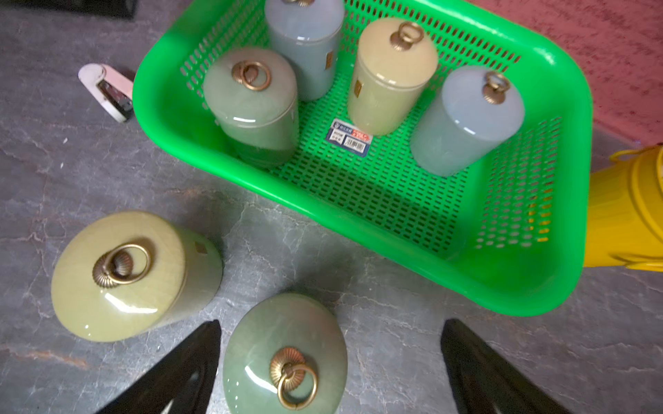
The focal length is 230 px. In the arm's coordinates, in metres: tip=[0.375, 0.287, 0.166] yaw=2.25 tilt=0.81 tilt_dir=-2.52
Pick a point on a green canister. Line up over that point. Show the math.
Green canister: pixel (287, 355)
Where the gripper would land: (322, 318)
Gap right in the picture ~ -0.021 m
Gap up in the picture ~ -0.019 m
Picture right, in the arm's axes = (cos(yaw), sin(yaw)) = (cos(2.25), sin(2.25)) = (-0.628, 0.778)
Picture up, in the arm's axes = (-sin(yaw), cos(yaw)) = (-0.778, -0.628)
Move = gap right * picture right + gap up * picture up = -0.021 * (-0.628, 0.778) + (-0.019) * (-0.778, -0.628) = (0.028, -0.004) m
New position = tip + move = (0.375, 0.287) + (0.028, -0.004) = (0.403, 0.283) m
Distance to move = sqrt(0.028**2 + (-0.004)**2) = 0.028 m
Lined up already (within 0.02 m)? 0.028 >= 0.02, so no
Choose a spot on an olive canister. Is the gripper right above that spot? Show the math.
Olive canister: pixel (118, 276)
Where the gripper would land: (322, 318)
Gap right in the picture ~ -0.127 m
Gap up in the picture ~ 0.022 m
Picture right, in the arm's axes = (cos(yaw), sin(yaw)) = (cos(2.25), sin(2.25)) = (-0.628, 0.778)
Picture up, in the arm's axes = (-sin(yaw), cos(yaw)) = (-0.778, -0.628)
Move = gap right * picture right + gap up * picture up = -0.127 * (-0.628, 0.778) + 0.022 * (-0.778, -0.628) = (0.063, -0.113) m
New position = tip + move = (0.375, 0.287) + (0.063, -0.113) = (0.438, 0.174) m
Distance to move = sqrt(0.063**2 + (-0.113)**2) = 0.129 m
Lined up (within 0.02 m)? 0.129 >= 0.02, so no
